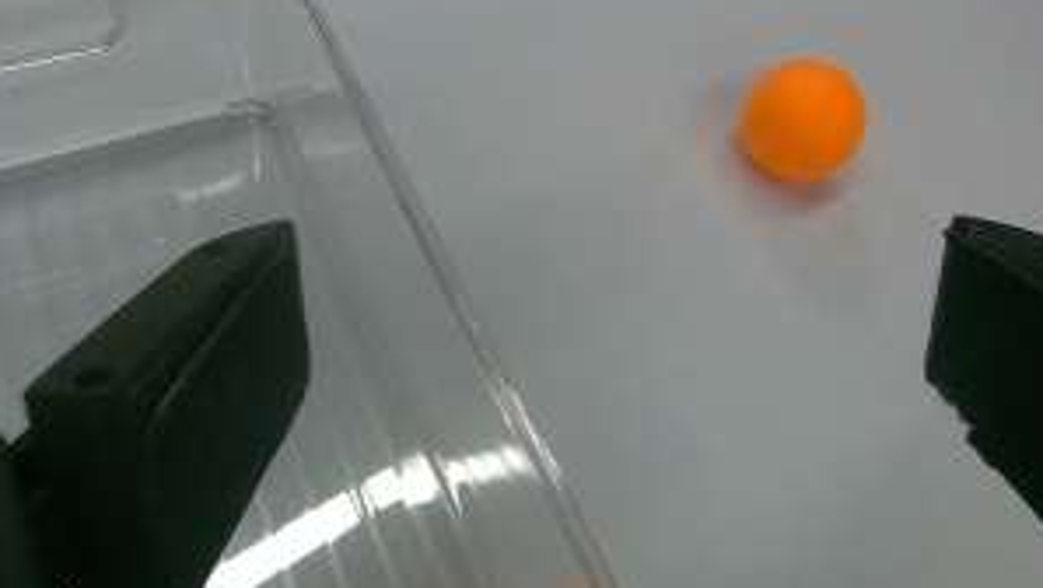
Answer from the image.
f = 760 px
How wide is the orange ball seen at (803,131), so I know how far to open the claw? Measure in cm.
3.8 cm

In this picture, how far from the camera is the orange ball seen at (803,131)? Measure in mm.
239 mm

